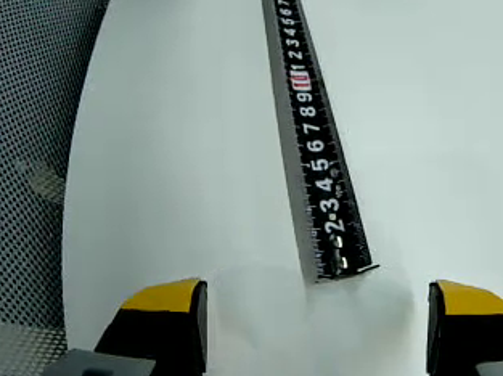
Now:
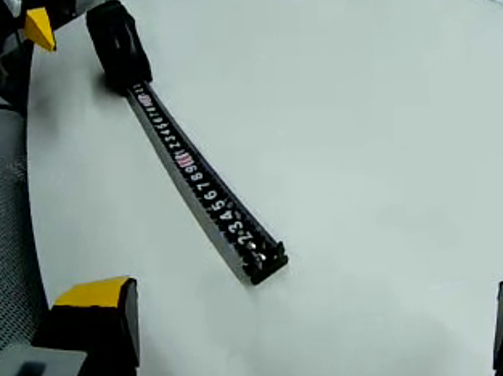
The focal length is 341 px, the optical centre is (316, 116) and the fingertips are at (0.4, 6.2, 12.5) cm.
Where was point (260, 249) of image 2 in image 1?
[346, 252]
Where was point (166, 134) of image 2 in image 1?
[289, 34]
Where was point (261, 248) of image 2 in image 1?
[348, 251]
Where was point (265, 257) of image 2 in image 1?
[348, 266]
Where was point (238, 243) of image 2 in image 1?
[323, 230]
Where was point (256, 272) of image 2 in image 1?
[328, 274]
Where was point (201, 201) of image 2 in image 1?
[301, 150]
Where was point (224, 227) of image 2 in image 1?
[315, 199]
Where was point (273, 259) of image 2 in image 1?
[356, 271]
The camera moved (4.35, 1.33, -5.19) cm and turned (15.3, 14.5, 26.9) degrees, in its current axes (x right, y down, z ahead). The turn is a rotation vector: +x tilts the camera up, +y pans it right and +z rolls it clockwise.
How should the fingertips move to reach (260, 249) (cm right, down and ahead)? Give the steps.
In image 1: (346, 252)
Lens distortion: small
Corrected for the turn = (346, 252) rotated by (-15.3, -14.5, -26.9) degrees = (350, 354)
Disparity in y = 354 - 249 = 105 px
Pixels from centre = 354 - 116 = 238 px
Depth = (focal length * move down - pixels from centre * move ahead) / disparity = (341 * 1.33 - 238 * (-5.19)) / 105 = (453.53 - (-1235.22)) / 105 = 1688.75 / 105 = 16.1 cm
Right of the camera ≈ -2.8 cm
Down from the camera ≈ 6.7 cm
From the fingertips = (right, down, depth) - fingertips = (-2.8, 6.7, 16.1) - (0.4, 6.2, 12.5) = (-3.2, 0.5, 3.6) cm
Would closing now pinch that exact spot? no
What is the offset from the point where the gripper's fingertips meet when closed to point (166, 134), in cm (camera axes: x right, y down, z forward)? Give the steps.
In image 1: (289, 34)
Lens distortion: too large to triangulate
Estimated depth ≈ 24.4 cm
Right of the camera ≈ -11.5 cm
Down from the camera ≈ 1.4 cm
From the fingertips = (right, down, depth) - fingertips = (-11.5, 1.4, 24.4) - (0.4, 6.2, 12.5) = (-11.9, -4.8, 11.9) cm
Would closing now pinch that exact spot? no
